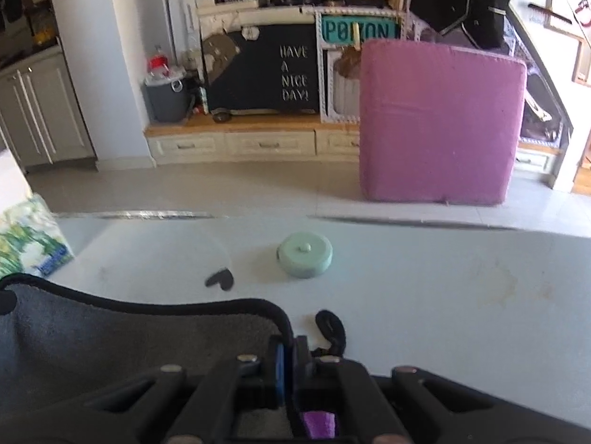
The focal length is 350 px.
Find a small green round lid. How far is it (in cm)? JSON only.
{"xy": [305, 255], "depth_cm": 32.7}
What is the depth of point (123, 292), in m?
0.320
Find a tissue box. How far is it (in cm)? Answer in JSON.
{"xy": [23, 240], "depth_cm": 30.0}
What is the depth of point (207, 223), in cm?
38.5
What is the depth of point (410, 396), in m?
0.073
